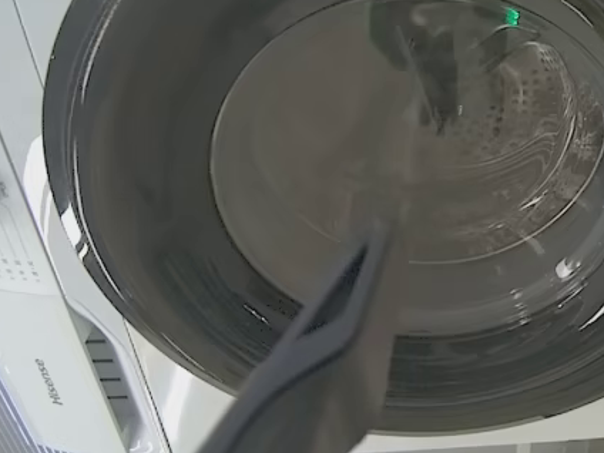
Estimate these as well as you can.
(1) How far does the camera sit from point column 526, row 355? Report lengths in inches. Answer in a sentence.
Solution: From where the picture was taken, point column 526, row 355 is about 21.3 inches away.
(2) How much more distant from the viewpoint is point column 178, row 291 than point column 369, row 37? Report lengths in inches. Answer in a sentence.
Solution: From the viewpoint, point column 178, row 291 is farther than point column 369, row 37 by approximately 3.1 inches.
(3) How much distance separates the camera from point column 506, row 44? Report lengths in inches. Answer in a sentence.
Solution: The estimated depth of point column 506, row 44 from the camera is 17.5 inches.
